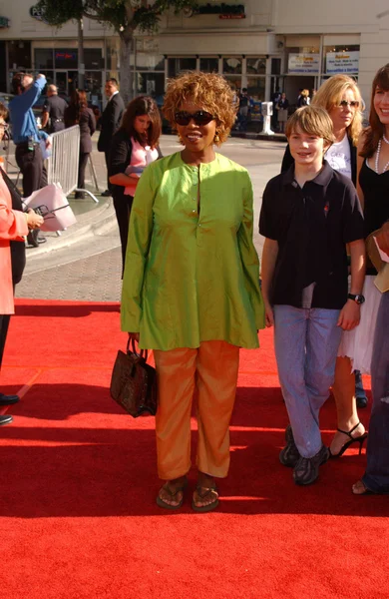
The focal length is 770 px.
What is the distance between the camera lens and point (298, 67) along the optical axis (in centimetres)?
3728

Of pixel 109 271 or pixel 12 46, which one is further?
pixel 12 46

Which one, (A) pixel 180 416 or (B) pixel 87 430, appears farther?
(B) pixel 87 430

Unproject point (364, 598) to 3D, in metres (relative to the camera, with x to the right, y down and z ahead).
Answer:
(0.68, 1.20, 3.07)

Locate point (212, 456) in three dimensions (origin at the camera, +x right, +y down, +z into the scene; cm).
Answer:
(9, 78, 382)

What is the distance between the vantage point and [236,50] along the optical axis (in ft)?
127

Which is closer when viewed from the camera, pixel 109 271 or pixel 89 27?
pixel 109 271

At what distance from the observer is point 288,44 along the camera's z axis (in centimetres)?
3806

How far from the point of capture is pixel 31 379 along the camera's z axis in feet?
18.2

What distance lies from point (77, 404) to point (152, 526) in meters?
1.63

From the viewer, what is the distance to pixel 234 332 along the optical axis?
3.65m

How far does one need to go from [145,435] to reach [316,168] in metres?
1.94

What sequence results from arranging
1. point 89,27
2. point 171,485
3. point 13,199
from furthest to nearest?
point 89,27
point 13,199
point 171,485

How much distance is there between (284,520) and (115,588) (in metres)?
0.94

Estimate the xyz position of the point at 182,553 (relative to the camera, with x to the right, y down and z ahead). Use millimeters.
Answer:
(-55, 1120, 3387)

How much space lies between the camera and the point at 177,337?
3615mm

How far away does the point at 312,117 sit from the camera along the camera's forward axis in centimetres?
368

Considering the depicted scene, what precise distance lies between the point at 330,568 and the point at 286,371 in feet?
3.25

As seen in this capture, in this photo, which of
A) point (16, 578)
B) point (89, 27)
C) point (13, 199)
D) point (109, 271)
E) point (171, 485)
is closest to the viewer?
point (16, 578)

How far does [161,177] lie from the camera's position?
3.57 m

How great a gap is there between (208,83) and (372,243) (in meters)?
1.11

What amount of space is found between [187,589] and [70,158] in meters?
10.3

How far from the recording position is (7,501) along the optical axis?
3.85 metres
